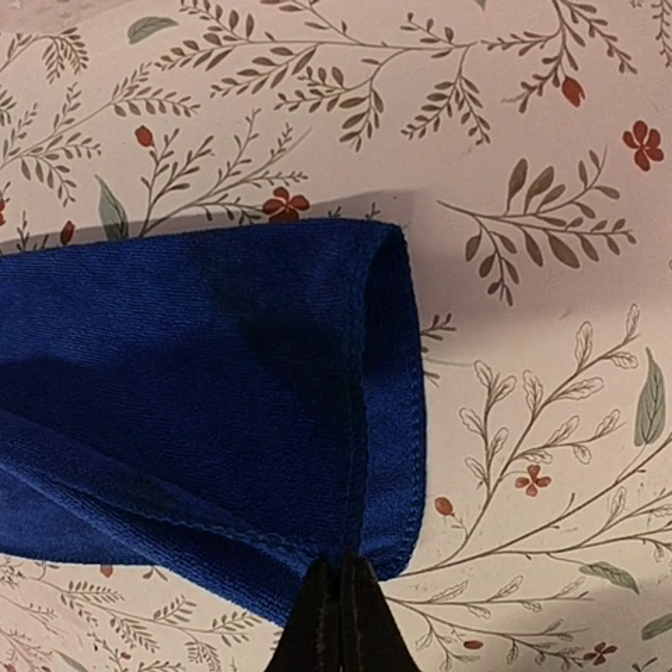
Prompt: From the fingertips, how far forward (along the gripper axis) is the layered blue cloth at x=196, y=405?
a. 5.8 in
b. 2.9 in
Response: b

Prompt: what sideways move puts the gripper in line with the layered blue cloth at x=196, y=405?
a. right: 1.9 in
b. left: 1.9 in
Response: b

